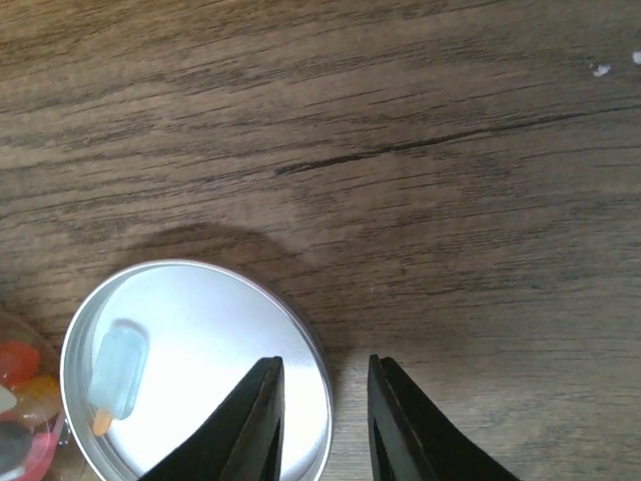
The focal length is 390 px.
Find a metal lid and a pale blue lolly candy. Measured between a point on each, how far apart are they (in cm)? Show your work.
Metal lid: at (210, 321), depth ≈ 11.6 cm
Pale blue lolly candy: at (123, 351), depth ≈ 12.4 cm
Gap in the image plane ≈ 3.2 cm
Depth gap = 12.4 - 11.6 = 0.8 cm
Distance = sqrt(gap in the image plane^2 + depth gap^2) = sqrt(3.2^2 + 0.8^2) = 3.3 cm
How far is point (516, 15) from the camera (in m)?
0.09
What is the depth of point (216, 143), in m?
0.11
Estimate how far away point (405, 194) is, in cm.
10.3
